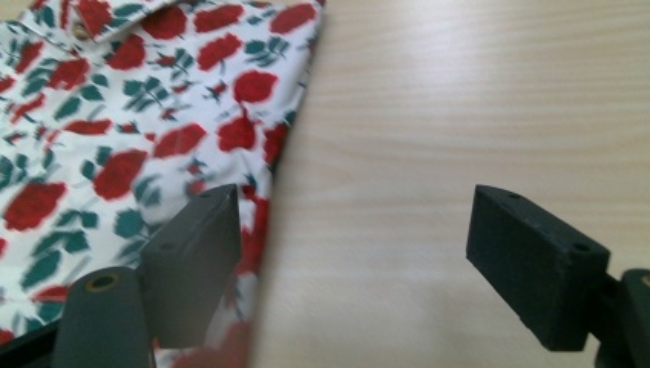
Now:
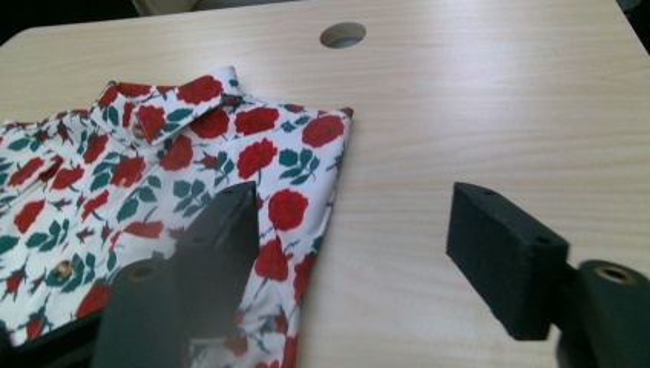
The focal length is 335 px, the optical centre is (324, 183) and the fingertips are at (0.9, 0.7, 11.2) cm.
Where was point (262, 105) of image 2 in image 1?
[224, 3]
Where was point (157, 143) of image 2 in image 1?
[101, 39]
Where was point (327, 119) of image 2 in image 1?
[297, 8]
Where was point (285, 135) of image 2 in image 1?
[251, 28]
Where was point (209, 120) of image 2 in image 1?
[163, 20]
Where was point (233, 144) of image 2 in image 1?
[192, 42]
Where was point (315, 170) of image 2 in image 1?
[284, 52]
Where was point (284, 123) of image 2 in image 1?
[249, 17]
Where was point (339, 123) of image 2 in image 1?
[310, 9]
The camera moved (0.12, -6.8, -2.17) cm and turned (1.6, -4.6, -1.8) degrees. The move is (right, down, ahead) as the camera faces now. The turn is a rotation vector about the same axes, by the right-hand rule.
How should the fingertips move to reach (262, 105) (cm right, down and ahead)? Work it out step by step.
Match in image 1: (224, 3)
Lens distortion: small
Without the rotation = (224, 3) rotated by (-1.6, 4.6, 1.8) degrees = (259, 16)
Parallax in y = 16 - 105 = -89 px
Pixels from centre = 16 - 183 = -167 px
Depth = (focal length * move down - pixels from centre * move ahead) / parallax = (335 * (-6.8) - (-167) * (-2.17)) / (-89) = (-2278 - 362.39) / (-89) = -2640.39 / (-89) = 29.7 cm
Right of the camera = (x - centre x) * depth / focal length = (262 - 324) * 29.7 / 335 = -5.5 cm
Down from the camera = (y - centre y) * depth / focal length = (105 - 183) * 29.7 / 335 = -6.9 cm
Offset = (right, down, depth) - fingertips = (-5.5, -6.9, 29.7) - (0.9, 0.7, 11.2) = (-6.4, -7.6, 18.5) cm
If I closed now, would that point be between the fingertips? no
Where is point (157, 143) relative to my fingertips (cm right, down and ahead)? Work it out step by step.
Match in image 1: (101, 39)
Lens distortion: small
Without the rotation = (101, 39) rotated by (-1.6, 4.6, 1.8) degrees = (144, 50)
Parallax in y = 50 - 143 = -93 px
Pixels from centre = 50 - 183 = -133 px
Depth = (focal length * move down - pixels from centre * move ahead) / parallax = (335 * (-6.8) - (-133) * (-2.17)) / (-93) = (-2278 - 288.61) / (-93) = -2566.61 / (-93) = 27.6 cm
Right of the camera = (x - centre x) * depth / focal length = (157 - 324) * 27.6 / 335 = -13.8 cm
Down from the camera = (y - centre y) * depth / focal length = (143 - 183) * 27.6 / 335 = -3.3 cm
Offset = (right, down, depth) - fingertips = (-13.8, -3.3, 27.6) - (0.9, 0.7, 11.2) = (-14.7, -4.0, 16.4) cm
If I closed now, would that point be between the fingertips? no
